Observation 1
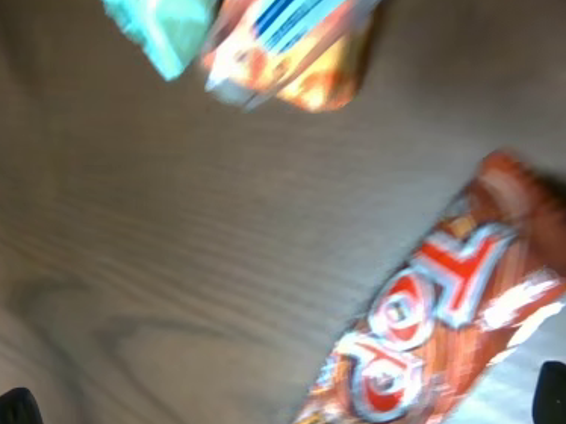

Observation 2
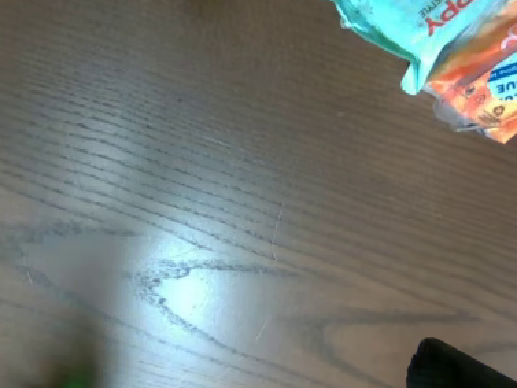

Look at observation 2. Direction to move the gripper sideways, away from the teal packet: left.
